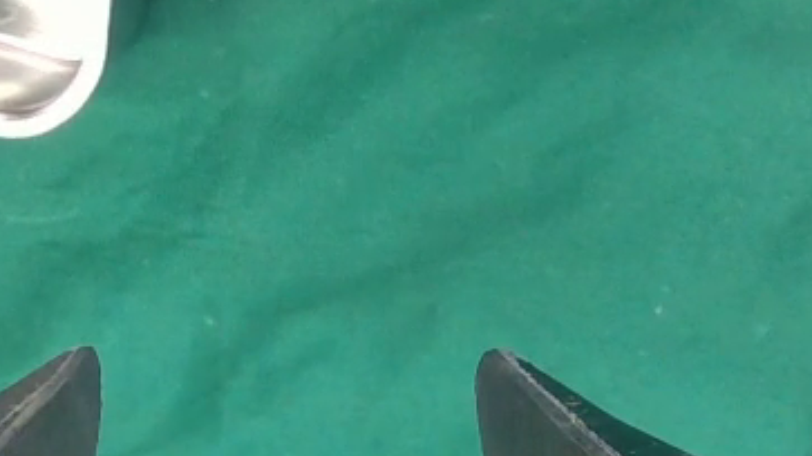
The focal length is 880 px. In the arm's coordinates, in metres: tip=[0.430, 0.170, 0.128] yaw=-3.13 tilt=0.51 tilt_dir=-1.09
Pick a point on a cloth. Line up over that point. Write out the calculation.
Cloth: pixel (562, 45)
Going straight down, the gripper lands at: (386, 169)
Gap right in the image ≈ 0.043 m
Gap up in the image ≈ 0.036 m
Image right, in the arm's axes = (cos(yaw), sin(yaw)) = (cos(-3.13), sin(-3.13)) = (-1.000, -0.012)
Image up, in the arm's axes = (-sin(yaw), cos(yaw)) = (0.012, -1.000)
Move = gap right × image right + gap up × image up = 0.043 × (-1.000, -0.012) + 0.036 × (0.012, -1.000) = (-0.043, -0.037) m
New position = tip + move = (0.430, 0.170) + (-0.043, -0.037) = (0.387, 0.133) m
Distance to move = √((-0.043)² + (-0.037)²) = 0.057 m
Lined up before moving (within 0.02 m)? 0.057 ≥ 0.02, so no
